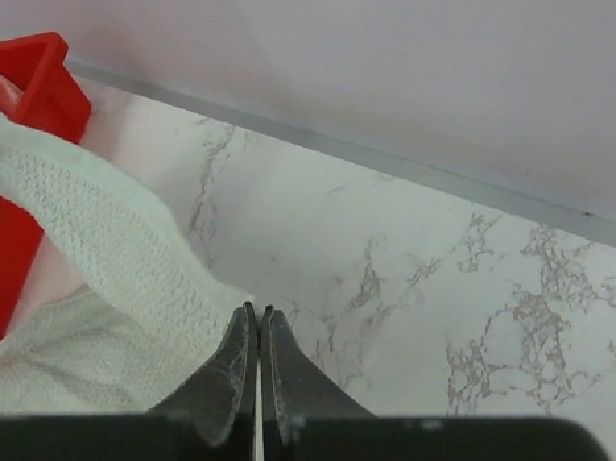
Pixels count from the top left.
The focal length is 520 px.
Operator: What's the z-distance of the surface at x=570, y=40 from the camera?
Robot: The surface at x=570, y=40 sits about 0.240 meters away.
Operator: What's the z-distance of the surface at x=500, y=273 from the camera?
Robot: The surface at x=500, y=273 sits about 0.320 meters away.
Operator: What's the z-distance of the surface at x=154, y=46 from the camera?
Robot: The surface at x=154, y=46 sits about 0.442 meters away.
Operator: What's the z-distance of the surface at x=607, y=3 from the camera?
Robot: The surface at x=607, y=3 sits about 0.218 meters away.
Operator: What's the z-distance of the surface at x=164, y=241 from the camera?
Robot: The surface at x=164, y=241 sits about 0.214 meters away.
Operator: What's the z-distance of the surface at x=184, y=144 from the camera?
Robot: The surface at x=184, y=144 sits about 0.444 meters away.
